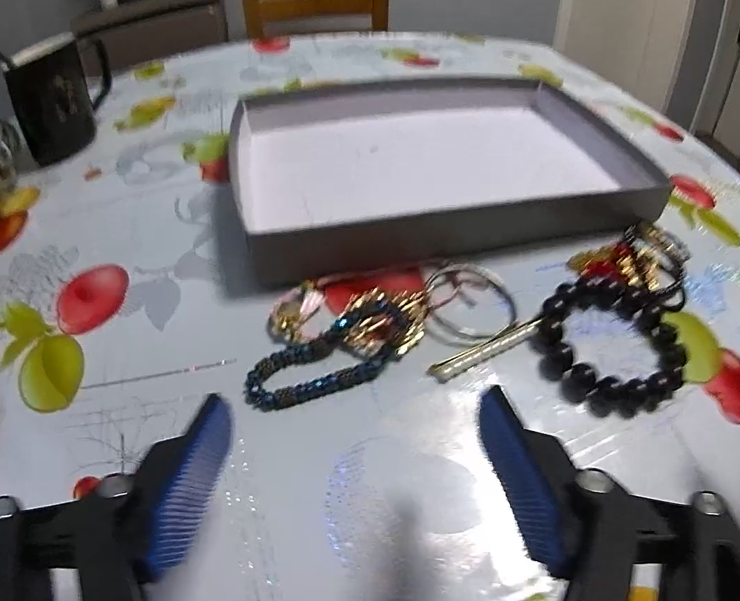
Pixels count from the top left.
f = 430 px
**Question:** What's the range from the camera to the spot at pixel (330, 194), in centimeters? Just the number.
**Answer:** 27.6

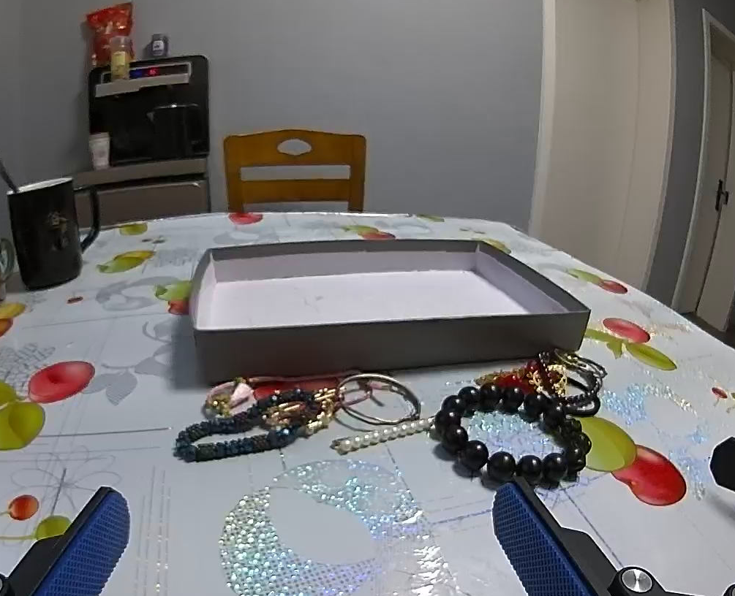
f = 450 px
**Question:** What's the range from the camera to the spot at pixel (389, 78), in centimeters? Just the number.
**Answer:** 147.0

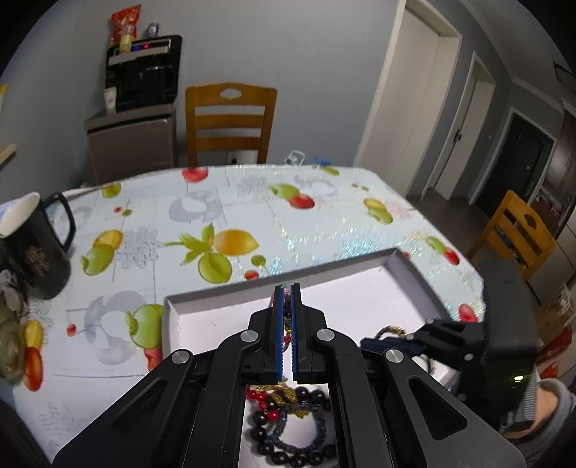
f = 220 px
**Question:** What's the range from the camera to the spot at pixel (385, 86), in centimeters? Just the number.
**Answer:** 123.7

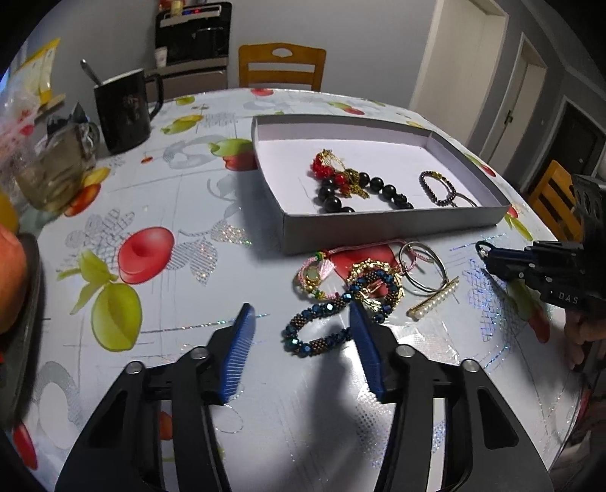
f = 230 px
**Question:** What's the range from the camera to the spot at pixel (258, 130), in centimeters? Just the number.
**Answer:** 25.7

